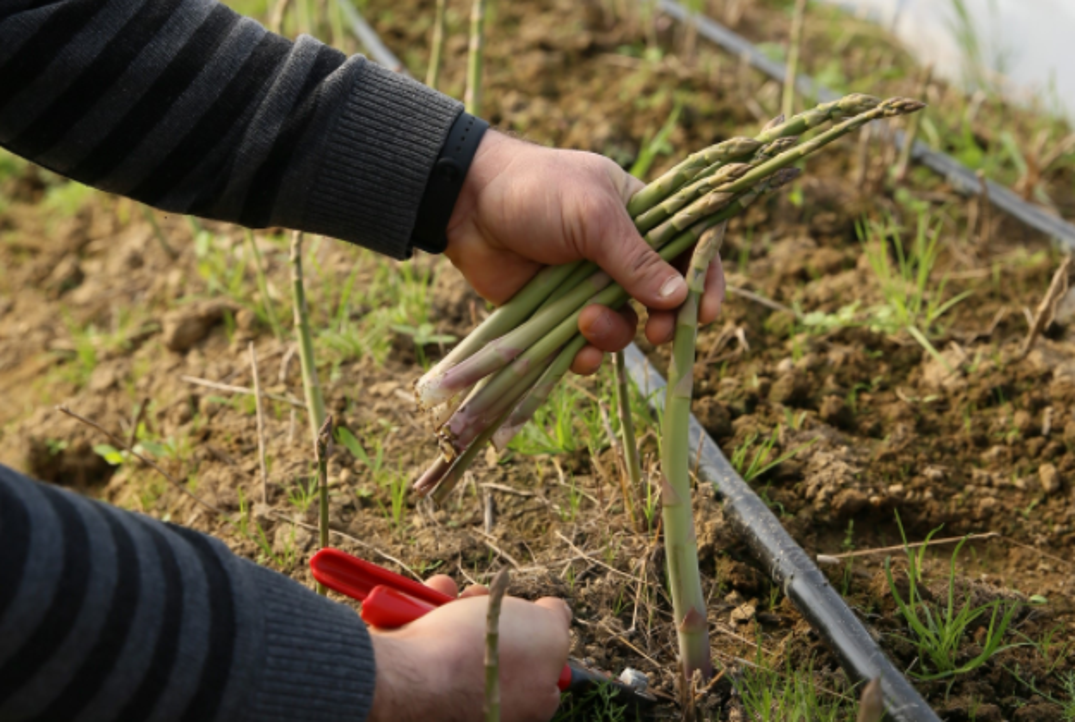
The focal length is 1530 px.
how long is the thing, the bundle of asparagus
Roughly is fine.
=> 275 millimeters
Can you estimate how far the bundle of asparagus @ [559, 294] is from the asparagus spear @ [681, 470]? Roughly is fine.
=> 108 millimeters
